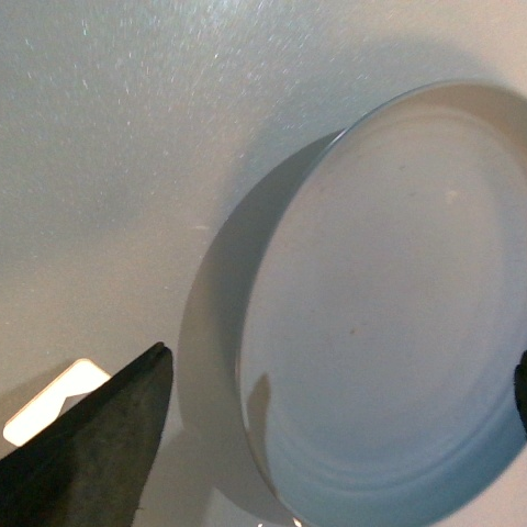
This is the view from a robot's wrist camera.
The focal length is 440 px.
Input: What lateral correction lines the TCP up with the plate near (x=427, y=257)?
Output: Right: 50 millimeters.
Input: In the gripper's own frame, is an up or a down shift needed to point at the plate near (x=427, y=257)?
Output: Down.
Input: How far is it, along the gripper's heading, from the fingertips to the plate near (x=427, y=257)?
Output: Around 102 millimeters.
